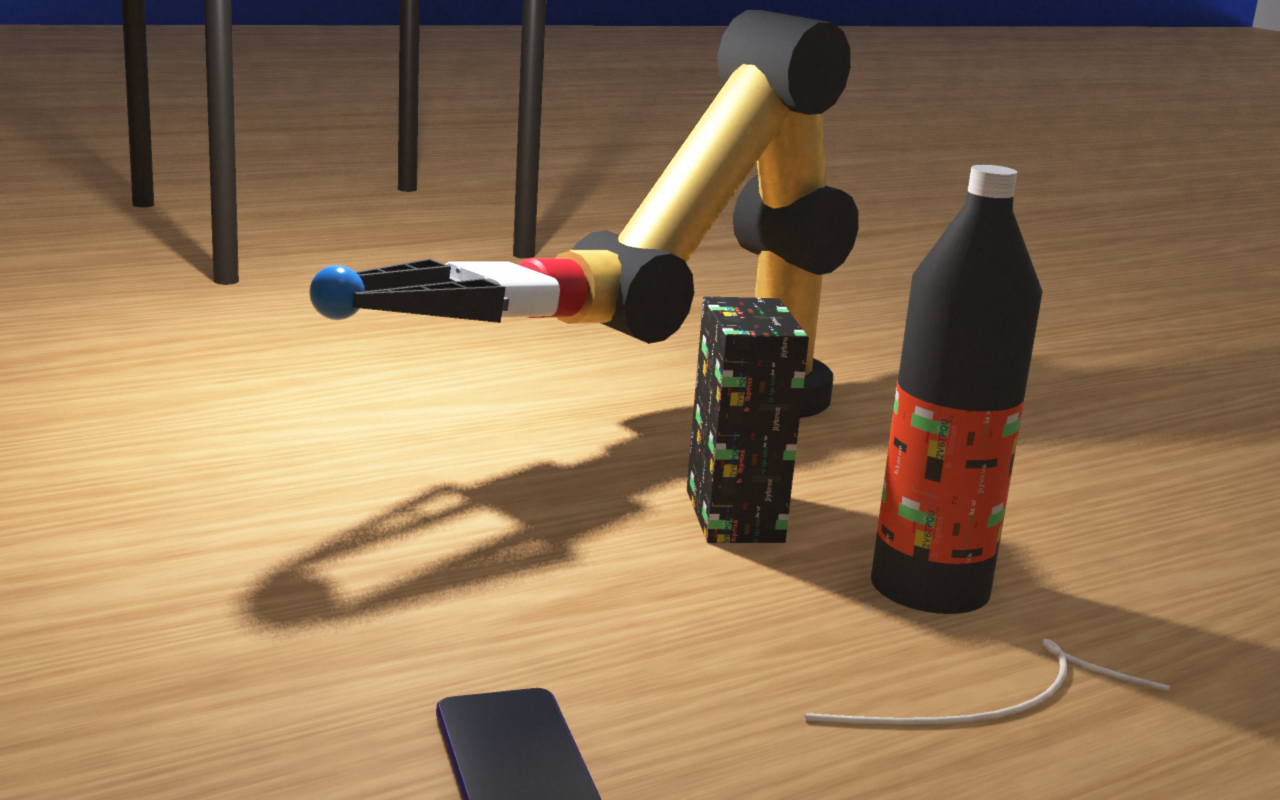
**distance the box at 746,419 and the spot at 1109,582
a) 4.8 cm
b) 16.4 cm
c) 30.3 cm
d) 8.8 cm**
c

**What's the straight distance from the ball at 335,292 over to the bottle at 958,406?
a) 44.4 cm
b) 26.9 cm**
a

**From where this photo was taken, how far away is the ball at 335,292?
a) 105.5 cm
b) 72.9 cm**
a

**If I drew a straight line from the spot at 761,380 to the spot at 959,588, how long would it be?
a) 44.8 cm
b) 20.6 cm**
b

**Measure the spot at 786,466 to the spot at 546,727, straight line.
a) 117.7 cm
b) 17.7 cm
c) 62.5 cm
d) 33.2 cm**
d

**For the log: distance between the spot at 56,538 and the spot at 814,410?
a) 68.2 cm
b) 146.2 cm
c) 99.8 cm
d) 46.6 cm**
a

